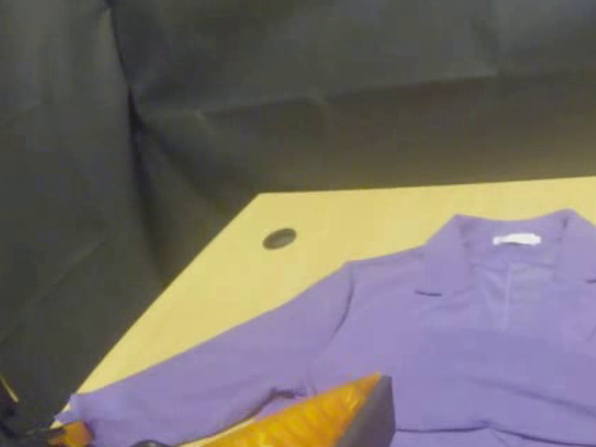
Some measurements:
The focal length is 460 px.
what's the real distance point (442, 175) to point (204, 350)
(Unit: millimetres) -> 448 mm
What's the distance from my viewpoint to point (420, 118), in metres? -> 0.618 m
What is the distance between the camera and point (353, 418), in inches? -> 5.1 in
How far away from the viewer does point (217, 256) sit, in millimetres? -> 720 mm
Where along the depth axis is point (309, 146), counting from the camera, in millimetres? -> 765 mm
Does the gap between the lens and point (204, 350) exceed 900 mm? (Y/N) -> N
